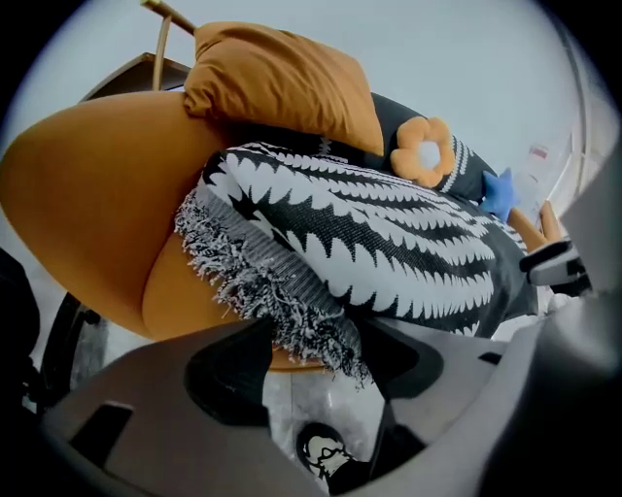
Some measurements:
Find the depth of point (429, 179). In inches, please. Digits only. 17.4
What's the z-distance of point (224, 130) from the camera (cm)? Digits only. 18.3
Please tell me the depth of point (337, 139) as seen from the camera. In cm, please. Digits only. 28.8
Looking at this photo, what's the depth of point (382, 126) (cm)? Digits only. 38.0
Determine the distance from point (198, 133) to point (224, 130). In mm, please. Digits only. 65
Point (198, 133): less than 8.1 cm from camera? No
